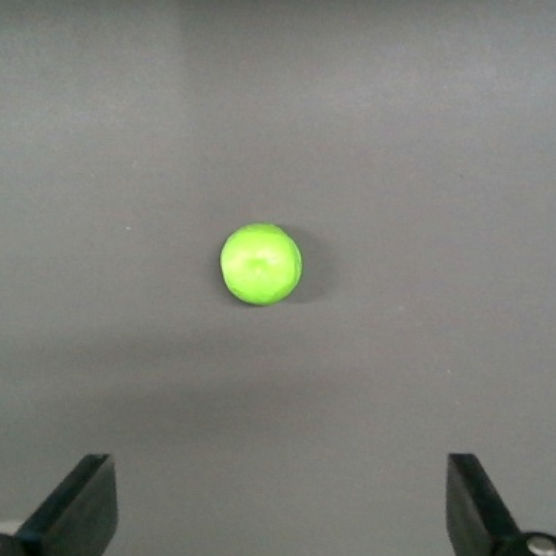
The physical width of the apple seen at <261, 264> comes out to 0.078 m.
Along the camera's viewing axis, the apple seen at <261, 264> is 0.517 m out.
